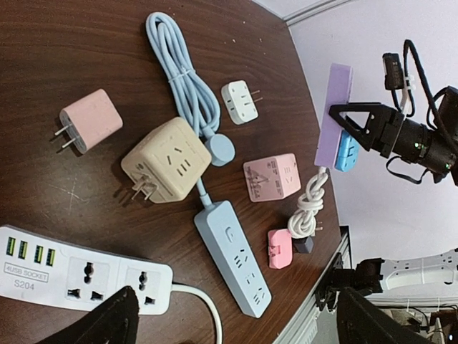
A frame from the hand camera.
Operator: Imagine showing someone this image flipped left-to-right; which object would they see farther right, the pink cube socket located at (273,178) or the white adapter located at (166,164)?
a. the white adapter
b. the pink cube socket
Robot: a. the white adapter
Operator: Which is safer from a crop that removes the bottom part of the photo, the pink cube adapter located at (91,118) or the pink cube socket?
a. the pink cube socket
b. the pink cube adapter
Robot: b. the pink cube adapter
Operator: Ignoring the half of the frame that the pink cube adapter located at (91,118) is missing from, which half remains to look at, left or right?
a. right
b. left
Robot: b. left
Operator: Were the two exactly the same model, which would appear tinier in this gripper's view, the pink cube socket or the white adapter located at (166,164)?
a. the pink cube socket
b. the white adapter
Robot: a. the pink cube socket
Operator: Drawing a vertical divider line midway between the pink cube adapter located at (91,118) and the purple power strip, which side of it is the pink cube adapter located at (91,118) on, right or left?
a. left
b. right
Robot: a. left
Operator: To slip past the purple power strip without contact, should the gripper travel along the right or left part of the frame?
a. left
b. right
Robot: a. left
